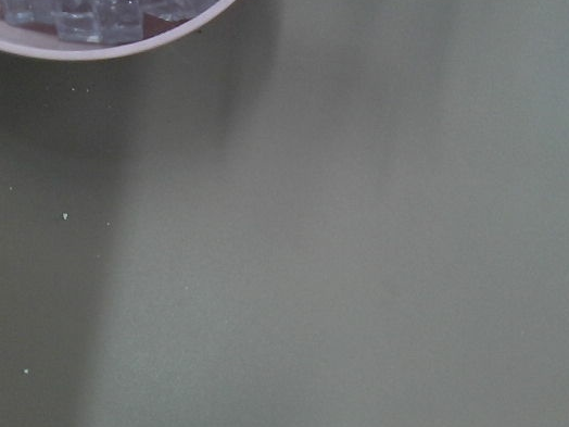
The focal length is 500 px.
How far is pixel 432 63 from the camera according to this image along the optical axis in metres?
0.304

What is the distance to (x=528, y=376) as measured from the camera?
1.120ft

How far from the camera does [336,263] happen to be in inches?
12.44

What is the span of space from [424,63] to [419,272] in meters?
0.129

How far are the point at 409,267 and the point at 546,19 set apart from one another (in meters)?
0.173

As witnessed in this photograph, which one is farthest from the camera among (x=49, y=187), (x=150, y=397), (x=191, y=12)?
(x=150, y=397)

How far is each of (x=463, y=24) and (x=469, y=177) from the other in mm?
93

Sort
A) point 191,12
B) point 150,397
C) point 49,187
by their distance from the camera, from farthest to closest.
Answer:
point 150,397, point 49,187, point 191,12

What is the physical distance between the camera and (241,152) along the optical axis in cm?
29.9

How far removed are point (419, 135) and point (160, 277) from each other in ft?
0.593

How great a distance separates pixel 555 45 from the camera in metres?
0.311

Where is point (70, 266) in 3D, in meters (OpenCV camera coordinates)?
(-0.129, 0.032, 0.298)

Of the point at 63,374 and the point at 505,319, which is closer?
the point at 63,374

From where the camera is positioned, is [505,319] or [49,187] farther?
[505,319]

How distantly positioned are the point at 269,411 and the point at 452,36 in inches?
10.17

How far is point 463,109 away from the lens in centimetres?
31.0

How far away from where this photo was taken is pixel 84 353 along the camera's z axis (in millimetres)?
306

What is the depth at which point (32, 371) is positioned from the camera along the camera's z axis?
0.998ft

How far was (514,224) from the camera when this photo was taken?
1.066 feet

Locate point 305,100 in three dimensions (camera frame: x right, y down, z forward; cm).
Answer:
(1.3, -6.8, 29.9)

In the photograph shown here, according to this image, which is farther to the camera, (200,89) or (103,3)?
(200,89)

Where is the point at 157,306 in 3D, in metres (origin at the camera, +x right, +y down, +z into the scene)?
(-0.078, 0.057, 0.307)

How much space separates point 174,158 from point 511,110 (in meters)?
0.209
